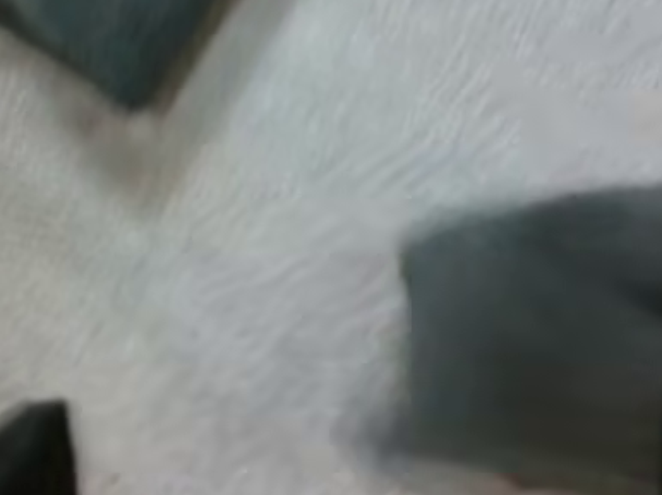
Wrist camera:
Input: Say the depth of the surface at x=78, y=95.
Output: About 38.0 cm
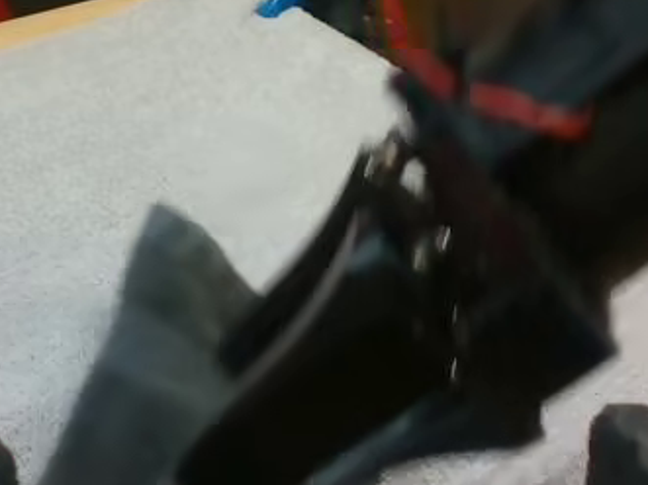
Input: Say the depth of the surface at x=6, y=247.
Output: About 55.9 cm
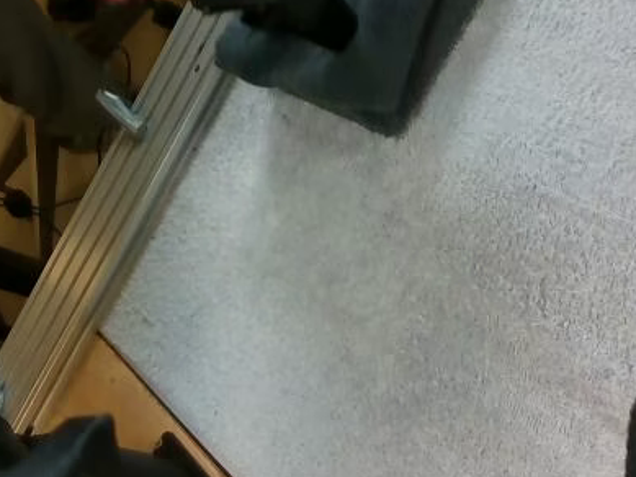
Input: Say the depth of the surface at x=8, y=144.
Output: About 206.7 cm
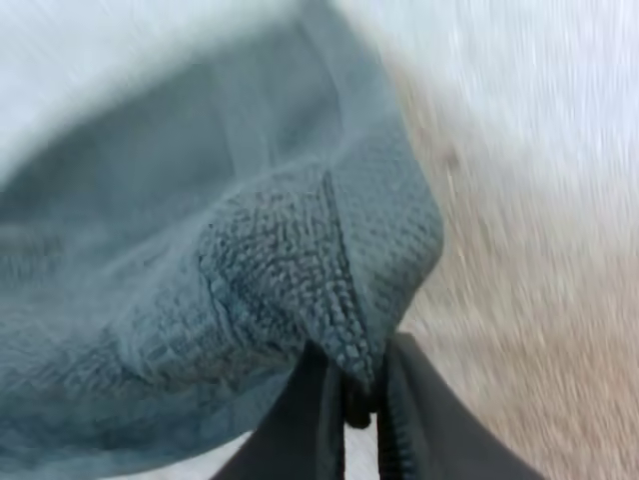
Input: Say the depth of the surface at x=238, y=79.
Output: About 34.5 cm
